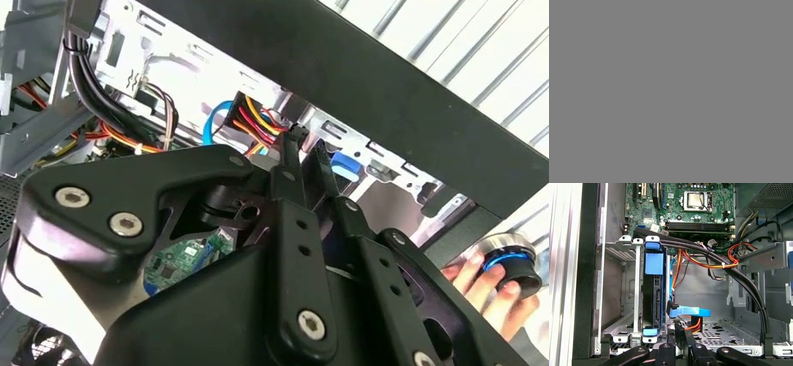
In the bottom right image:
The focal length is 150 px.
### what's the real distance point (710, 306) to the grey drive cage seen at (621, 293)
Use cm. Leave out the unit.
20.0

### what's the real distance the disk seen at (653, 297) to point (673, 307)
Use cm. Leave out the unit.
4.7

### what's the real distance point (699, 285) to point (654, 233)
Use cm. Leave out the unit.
15.6

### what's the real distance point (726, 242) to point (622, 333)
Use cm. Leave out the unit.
27.8

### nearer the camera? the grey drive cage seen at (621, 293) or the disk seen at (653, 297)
disk

